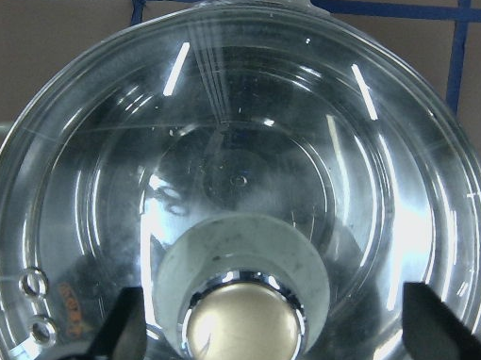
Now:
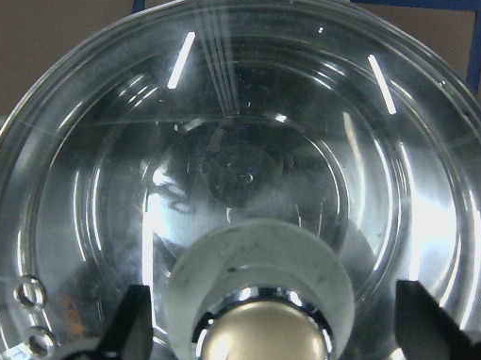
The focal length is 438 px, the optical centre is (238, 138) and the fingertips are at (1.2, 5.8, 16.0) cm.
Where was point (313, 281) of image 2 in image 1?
[291, 268]
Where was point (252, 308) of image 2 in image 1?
[233, 289]
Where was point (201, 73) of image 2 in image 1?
[194, 82]
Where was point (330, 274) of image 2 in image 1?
[306, 262]
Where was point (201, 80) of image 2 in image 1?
[194, 88]
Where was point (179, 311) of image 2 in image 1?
[169, 297]
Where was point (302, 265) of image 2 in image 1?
[281, 253]
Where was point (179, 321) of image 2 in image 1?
[169, 307]
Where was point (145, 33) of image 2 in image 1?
[139, 45]
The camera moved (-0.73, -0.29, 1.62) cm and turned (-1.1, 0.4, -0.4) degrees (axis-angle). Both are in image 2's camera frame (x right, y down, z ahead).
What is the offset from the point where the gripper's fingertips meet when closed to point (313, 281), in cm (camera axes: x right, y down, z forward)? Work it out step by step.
Same point in image 1: (291, 268)
Lens distortion: small
Corrected for the turn = (291, 268) rotated by (1.1, -0.4, 0.4) degrees = (287, 259)
Disparity in x = 287 - 313 = -26 px
Pixels from centre = 287 - 238 = 49 px
Depth = (focal length · move right - pixels from centre · move ahead) / disparity = (438 · (-0.73) - 49 · 1.62) / (-26) = (-319.74 - 79.38) / (-26) = -399.12 / (-26) = 15.4 cm
Right of the camera = (x - centre x) · depth / focal length = (313 - 238) · 15.4 / 438 = 2.6 cm
Down from the camera = (y - centre y) · depth / focal length = (281 - 138) · 15.4 / 438 = 5.0 cm
From the fingertips = (right, down, depth) - fingertips = (2.6, 5.0, 15.4) - (1.2, 5.8, 16.0) = (1.4, -0.8, -0.6) cm
If I closed now, would that point be between the fingertips? yes
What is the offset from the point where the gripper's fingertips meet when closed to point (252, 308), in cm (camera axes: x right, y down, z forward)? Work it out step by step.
Same point in image 1: (233, 289)
Lens distortion: small
Corrected for the turn = (233, 289) rotated by (1.1, -0.4, 0.4) degrees = (229, 280)
Disparity in y = 280 - 308 = -28 px
Pixels from centre = 280 - 138 = 142 px
Depth = (focal length · move down - pixels from centre · move ahead) / disparity = (438 · (-0.29) - 142 · 1.62) / (-28) = (-127.02 - 230.04) / (-28) = -357.06 / (-28) = 12.8 cm
Right of the camera = (x - centre x) · depth / focal length = (252 - 238) · 12.8 / 438 = 0.4 cm
Down from the camera = (y - centre y) · depth / focal length = (308 - 138) · 12.8 / 438 = 5.0 cm
From the fingertips = (right, down, depth) - fingertips = (0.4, 5.0, 12.8) - (1.2, 5.8, 16.0) = (-0.8, -0.8, -3.2) cm
If I closed now, would that point be between the fingertips? maybe
